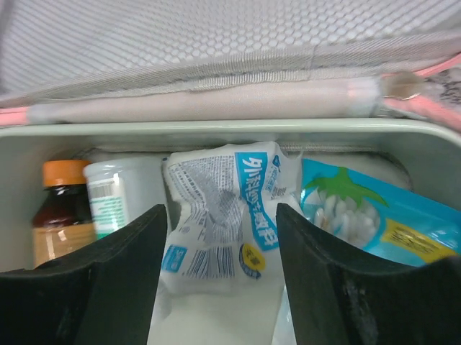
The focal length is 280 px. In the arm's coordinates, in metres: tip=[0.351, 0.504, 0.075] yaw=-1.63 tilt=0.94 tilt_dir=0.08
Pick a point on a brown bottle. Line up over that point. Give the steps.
Brown bottle: pixel (63, 223)
Spot straight below the gripper: (223, 210)
Offset right in the image ~ -0.098 m
Offset up in the image ~ -0.007 m
Image right, in the arm's axes = (cos(yaw), sin(yaw)) = (cos(-1.63), sin(-1.63)) = (-0.059, -0.998)
Image up, in the arm's axes = (-sin(yaw), cos(yaw)) = (0.998, -0.059)
Move = offset right * image right + offset up * image up = -0.098 * (-0.059, -0.998) + (-0.007) * (0.998, -0.059) = (-0.001, 0.098) m
New position = tip + move = (0.351, 0.504) + (-0.001, 0.098) = (0.350, 0.602) m
Distance to move = sqrt((-0.001)**2 + 0.098**2) = 0.098 m
Lined up to begin with (within 0.02 m)? 0.098 >= 0.02, so no
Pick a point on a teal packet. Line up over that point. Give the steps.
Teal packet: pixel (385, 219)
Spot straight below the gripper: (223, 210)
Offset right in the image ~ 0.081 m
Offset up in the image ~ -0.004 m
Image right, in the arm's axes = (cos(yaw), sin(yaw)) = (cos(-1.63), sin(-1.63)) = (-0.059, -0.998)
Image up, in the arm's axes = (-sin(yaw), cos(yaw)) = (0.998, -0.059)
Move = offset right * image right + offset up * image up = 0.081 * (-0.059, -0.998) + (-0.004) * (0.998, -0.059) = (-0.009, -0.081) m
New position = tip + move = (0.351, 0.504) + (-0.009, -0.081) = (0.342, 0.423) m
Distance to move = sqrt((-0.009)**2 + (-0.081)**2) = 0.081 m
Lined up to begin with (within 0.02 m)? 0.081 >= 0.02, so no
